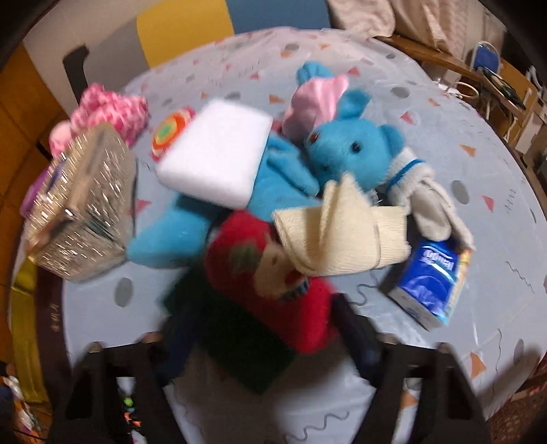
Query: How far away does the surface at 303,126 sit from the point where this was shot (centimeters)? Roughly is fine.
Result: 17 cm.
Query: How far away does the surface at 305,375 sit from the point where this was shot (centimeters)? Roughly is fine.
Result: 12 cm.
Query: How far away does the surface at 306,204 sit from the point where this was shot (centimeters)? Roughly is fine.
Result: 15 cm.
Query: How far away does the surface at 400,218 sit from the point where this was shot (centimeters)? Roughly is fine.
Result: 12 cm.
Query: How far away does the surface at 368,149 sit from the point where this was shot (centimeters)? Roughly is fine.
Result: 13 cm.
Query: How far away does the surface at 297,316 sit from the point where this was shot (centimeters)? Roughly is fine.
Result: 10 cm.
